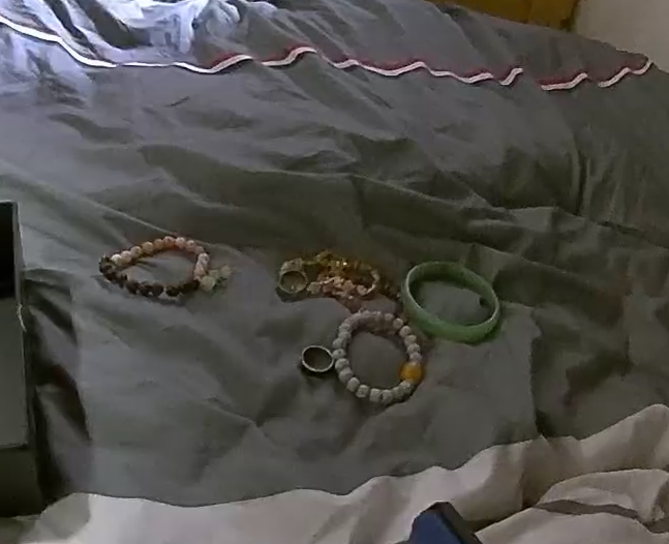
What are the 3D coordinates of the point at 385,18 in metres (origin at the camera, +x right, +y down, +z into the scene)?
(0.075, -0.307, 0.738)

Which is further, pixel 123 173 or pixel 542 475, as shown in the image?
pixel 123 173

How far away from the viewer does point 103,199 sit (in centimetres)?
44.0

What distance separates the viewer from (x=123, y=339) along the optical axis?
0.37 metres

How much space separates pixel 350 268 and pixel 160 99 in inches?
9.82

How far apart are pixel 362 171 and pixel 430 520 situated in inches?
17.29

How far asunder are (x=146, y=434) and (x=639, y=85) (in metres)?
0.74

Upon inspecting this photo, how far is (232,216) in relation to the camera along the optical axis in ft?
1.49

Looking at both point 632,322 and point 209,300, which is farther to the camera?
point 632,322

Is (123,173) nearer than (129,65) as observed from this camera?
Yes

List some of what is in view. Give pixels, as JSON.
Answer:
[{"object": "bracelets", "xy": [362, 324]}]

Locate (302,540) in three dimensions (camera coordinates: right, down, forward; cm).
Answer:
(-1.1, 12.8, 28.9)

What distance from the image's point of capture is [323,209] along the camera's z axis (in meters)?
0.47

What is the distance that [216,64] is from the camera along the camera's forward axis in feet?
2.13

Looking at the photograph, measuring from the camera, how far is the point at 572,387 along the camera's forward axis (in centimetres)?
40.9

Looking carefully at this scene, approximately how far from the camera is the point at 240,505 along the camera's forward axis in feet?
0.99

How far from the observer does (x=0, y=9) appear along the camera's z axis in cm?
55.8

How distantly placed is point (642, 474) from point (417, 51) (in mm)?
523
